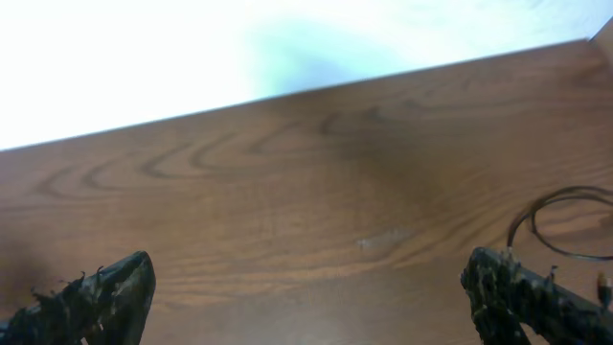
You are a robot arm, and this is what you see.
(1) For this image, is the camera closer to point (x=83, y=308) or not, when compared with point (x=394, y=274)?
Solution: yep
(2) How far off is point (x=234, y=239) from point (x=499, y=59)? [centimetres] Reply in plain English.
Solution: A string stretched from point (x=499, y=59) to point (x=234, y=239) would measure 60.9 cm.
(3) From this vantage point, how far off is point (x=234, y=239)? [centimetres] Reply in plain English.
Solution: Point (x=234, y=239) appears at a camera distance of 50.8 cm.
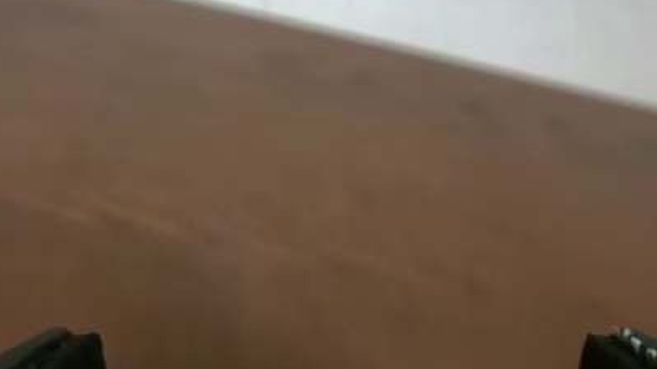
(4) For this image, is the camera closer to point (x=133, y=179) or not, when compared with point (x=308, y=76)?
Solution: yep
(5) How far off is point (x=308, y=76) from point (x=133, y=179)? [centimetres] Reply in plain English.
Solution: A string stretched from point (x=133, y=179) to point (x=308, y=76) would measure 21.7 cm.
(6) From this vantage point, how far off is point (x=530, y=105)? [centimetres] Reply in plain English.
Solution: Point (x=530, y=105) appears at a camera distance of 56.9 cm.
